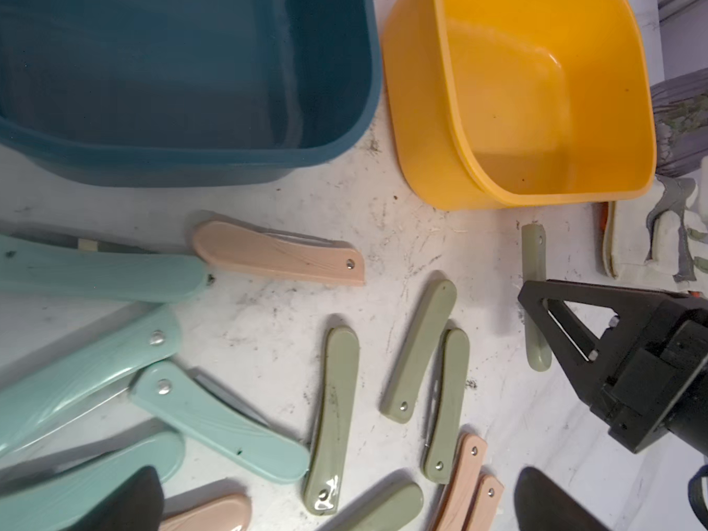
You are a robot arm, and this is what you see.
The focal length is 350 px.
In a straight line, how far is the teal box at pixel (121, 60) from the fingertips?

19.8 cm

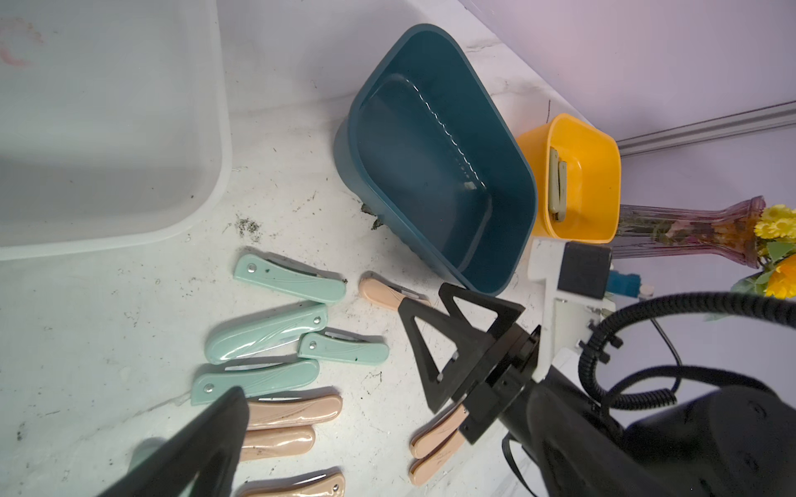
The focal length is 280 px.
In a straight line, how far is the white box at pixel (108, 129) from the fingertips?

23.9 cm

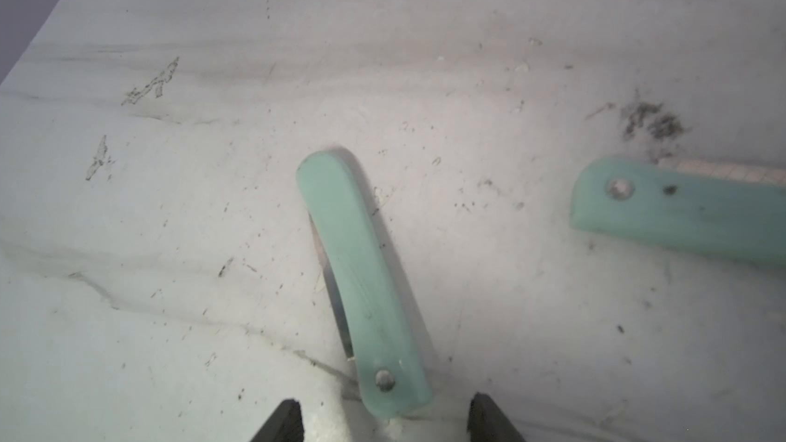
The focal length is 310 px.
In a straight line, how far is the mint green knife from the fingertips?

4.2 cm

